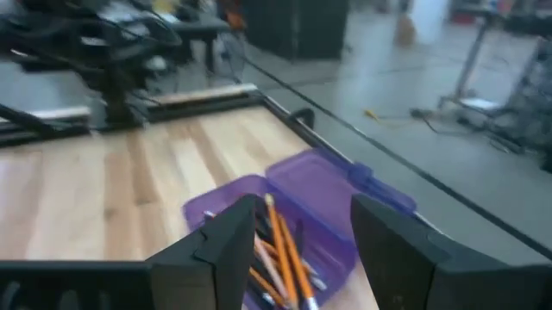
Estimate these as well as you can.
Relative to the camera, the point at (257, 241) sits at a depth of 36.8 cm.
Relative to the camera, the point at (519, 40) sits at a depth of 300.5 cm.
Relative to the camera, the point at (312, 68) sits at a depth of 369.8 cm.
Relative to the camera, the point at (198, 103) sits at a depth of 74.4 cm.
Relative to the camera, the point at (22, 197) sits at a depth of 43.9 cm.
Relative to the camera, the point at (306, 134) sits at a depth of 63.9 cm.
